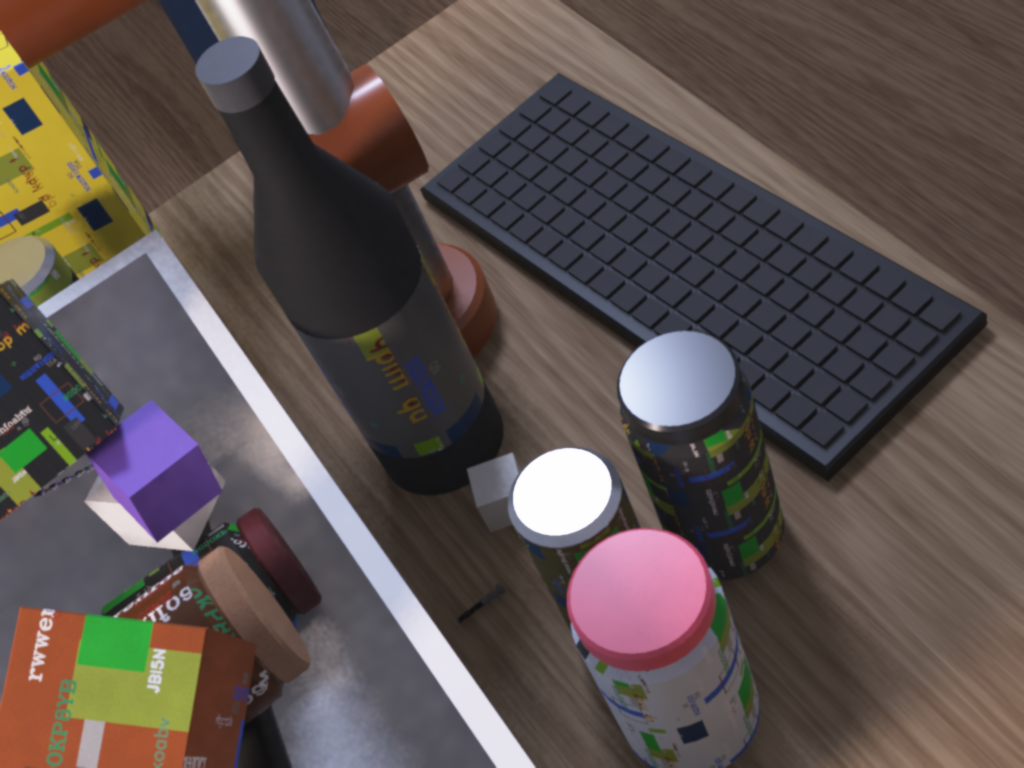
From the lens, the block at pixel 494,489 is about 80.1 cm away.
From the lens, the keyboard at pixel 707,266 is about 86.6 cm away.
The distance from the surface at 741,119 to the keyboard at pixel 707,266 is 136.3 cm.
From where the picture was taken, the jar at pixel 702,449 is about 66.2 cm away.
